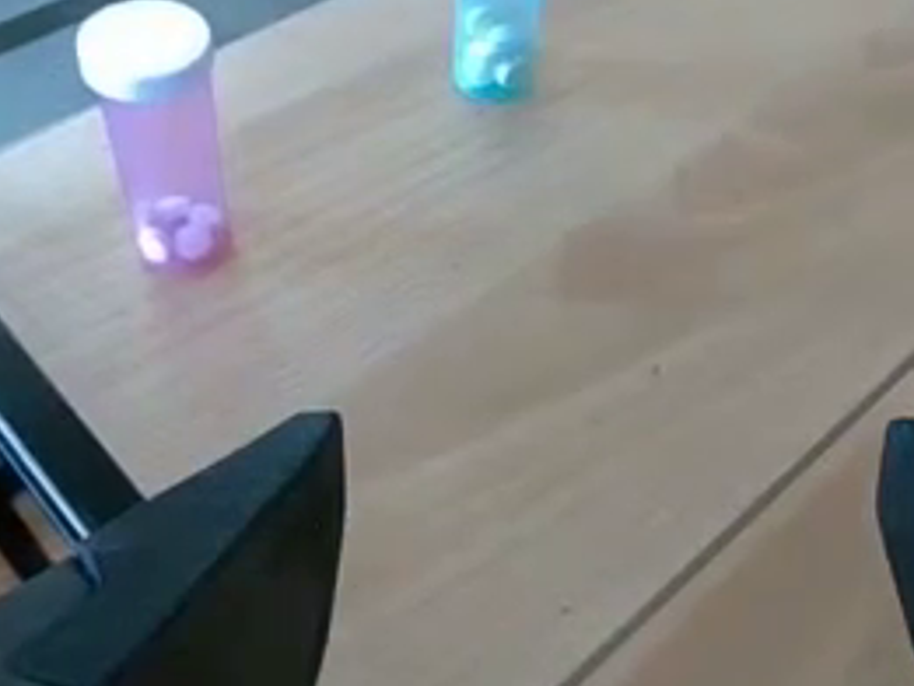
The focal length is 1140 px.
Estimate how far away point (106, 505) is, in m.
0.193
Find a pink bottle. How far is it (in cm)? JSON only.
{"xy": [162, 127], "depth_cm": 23.8}
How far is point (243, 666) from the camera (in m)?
0.077
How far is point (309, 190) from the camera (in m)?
0.290
